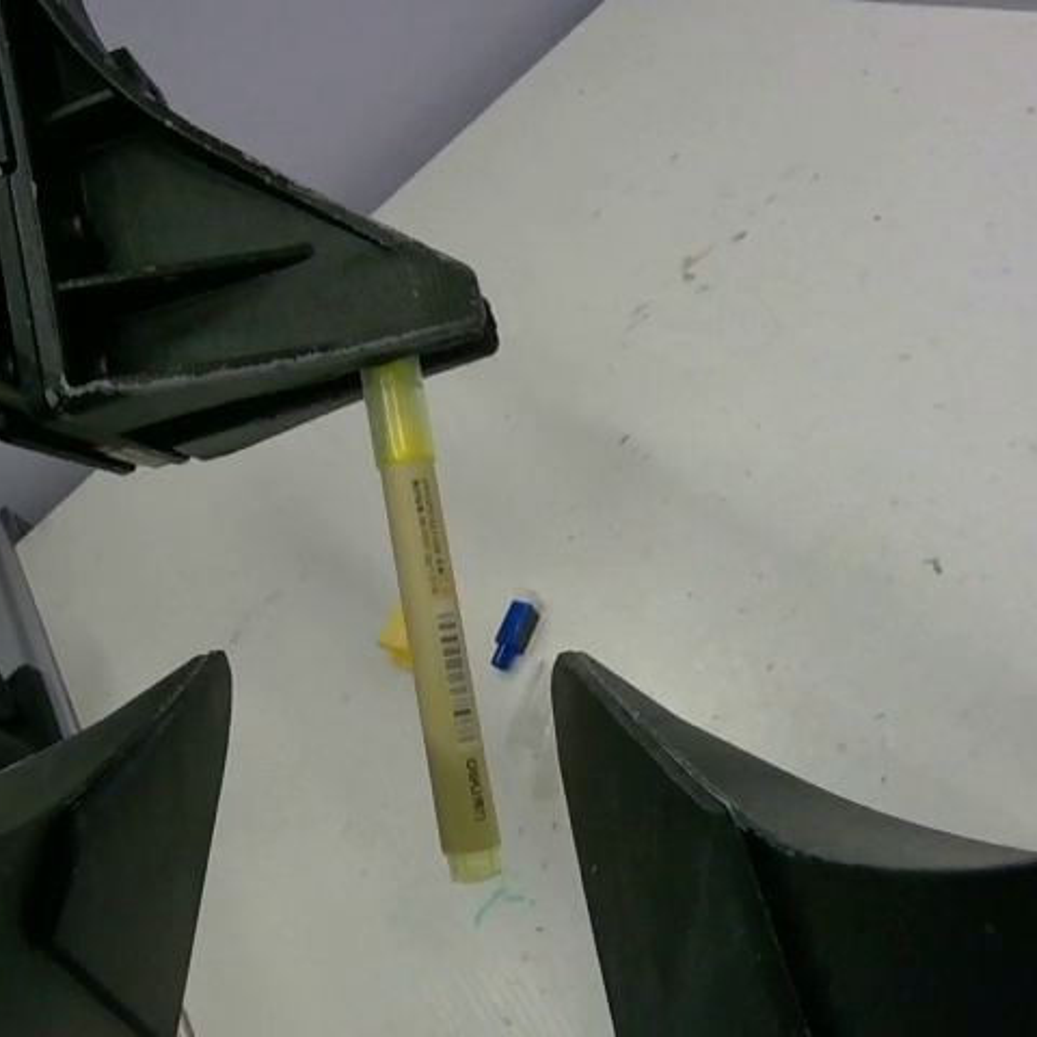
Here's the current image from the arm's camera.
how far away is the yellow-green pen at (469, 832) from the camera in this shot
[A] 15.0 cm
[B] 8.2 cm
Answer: [A]
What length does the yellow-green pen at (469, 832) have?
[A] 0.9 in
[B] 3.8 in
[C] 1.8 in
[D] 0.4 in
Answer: [B]
